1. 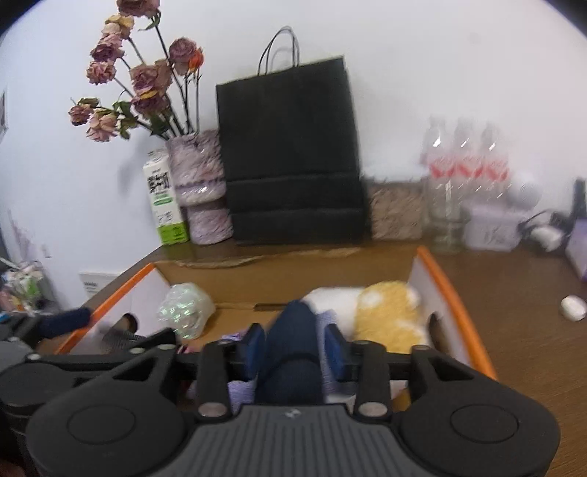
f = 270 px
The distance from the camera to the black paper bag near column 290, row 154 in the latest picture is 45.0cm.
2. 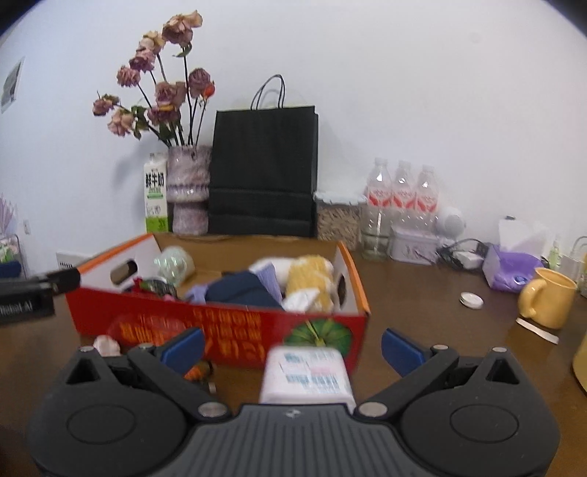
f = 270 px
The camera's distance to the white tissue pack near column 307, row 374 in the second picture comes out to 18.7cm.
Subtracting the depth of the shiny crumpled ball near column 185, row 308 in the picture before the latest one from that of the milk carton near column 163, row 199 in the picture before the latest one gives 30.2cm.
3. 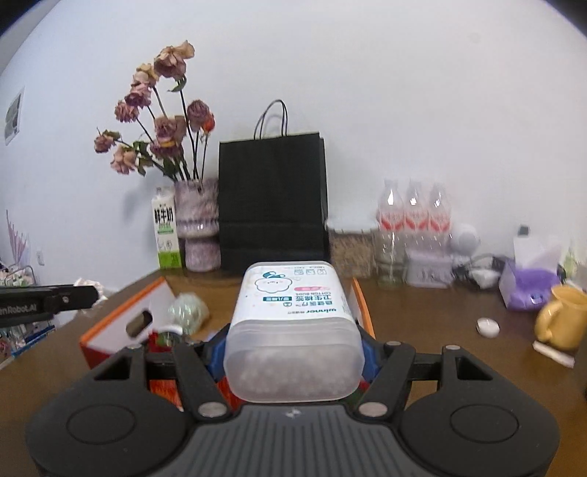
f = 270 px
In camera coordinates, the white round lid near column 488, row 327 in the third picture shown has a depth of 35.7cm.
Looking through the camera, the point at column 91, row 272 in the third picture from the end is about 97.8cm away.
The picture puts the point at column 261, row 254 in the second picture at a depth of 44.2cm.
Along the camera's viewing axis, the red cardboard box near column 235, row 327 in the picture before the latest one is 22.5cm out.
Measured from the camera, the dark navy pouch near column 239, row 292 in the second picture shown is 31.2cm away.
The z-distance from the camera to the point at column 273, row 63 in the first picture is 46.4cm.
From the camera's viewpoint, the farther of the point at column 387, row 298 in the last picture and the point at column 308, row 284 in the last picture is the point at column 387, row 298 in the last picture.
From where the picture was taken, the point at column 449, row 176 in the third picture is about 59.2cm away.
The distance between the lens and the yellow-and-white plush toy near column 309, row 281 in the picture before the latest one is 32.7cm.
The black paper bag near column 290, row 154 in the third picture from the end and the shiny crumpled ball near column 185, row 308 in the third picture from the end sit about 31.7cm from each other.
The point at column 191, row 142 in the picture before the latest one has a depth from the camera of 60.3cm.
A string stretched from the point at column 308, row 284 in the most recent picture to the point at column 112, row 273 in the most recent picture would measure 111.1cm.
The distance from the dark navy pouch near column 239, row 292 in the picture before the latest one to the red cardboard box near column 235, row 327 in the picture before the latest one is 9.1cm.
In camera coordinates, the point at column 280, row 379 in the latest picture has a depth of 10.5cm.
